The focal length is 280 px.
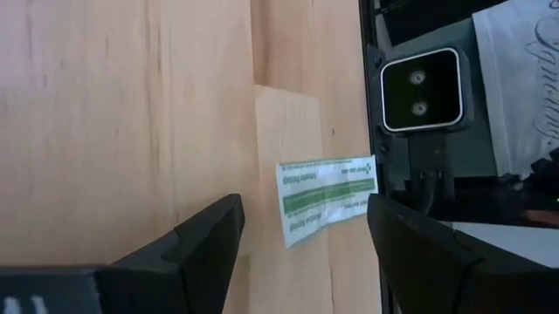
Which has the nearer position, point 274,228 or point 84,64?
point 84,64

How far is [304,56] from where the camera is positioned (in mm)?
139

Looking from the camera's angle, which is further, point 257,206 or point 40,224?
point 257,206

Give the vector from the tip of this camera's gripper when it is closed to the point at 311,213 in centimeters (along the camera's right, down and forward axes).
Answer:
(0.4, 0.7, 2.6)

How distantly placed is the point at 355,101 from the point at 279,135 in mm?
69

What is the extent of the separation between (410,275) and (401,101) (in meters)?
0.121

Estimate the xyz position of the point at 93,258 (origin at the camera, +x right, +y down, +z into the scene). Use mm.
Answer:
(-50, 26, 74)

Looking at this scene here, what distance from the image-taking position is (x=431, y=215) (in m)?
0.179

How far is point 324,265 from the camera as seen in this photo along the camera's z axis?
141 millimetres

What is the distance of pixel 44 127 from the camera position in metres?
0.069

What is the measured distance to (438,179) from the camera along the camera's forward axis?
6.75 inches

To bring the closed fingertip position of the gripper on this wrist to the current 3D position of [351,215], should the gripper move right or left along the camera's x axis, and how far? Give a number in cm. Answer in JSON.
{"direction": "right", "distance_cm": 3.0}

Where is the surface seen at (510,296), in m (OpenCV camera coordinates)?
(0.040, 0.024, 0.049)

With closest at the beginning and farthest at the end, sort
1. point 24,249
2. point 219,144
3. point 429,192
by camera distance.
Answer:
point 24,249
point 219,144
point 429,192

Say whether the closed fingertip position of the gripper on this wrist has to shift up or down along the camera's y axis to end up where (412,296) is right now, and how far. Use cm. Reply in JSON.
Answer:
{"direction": "down", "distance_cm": 1.9}

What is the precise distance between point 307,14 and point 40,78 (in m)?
0.116

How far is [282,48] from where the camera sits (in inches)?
5.06

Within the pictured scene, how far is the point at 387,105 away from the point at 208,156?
0.125m

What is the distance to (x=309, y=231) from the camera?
5.30 inches

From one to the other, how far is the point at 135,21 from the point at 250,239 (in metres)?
0.084

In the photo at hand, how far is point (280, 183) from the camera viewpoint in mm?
123

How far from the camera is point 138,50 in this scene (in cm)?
8.5

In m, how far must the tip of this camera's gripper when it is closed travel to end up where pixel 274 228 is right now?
0.019

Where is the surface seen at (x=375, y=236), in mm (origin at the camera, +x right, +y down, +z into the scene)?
(32, 27, 97)

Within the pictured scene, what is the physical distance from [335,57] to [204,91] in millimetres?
88

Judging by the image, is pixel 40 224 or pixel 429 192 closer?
pixel 40 224

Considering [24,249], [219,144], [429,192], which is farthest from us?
[429,192]
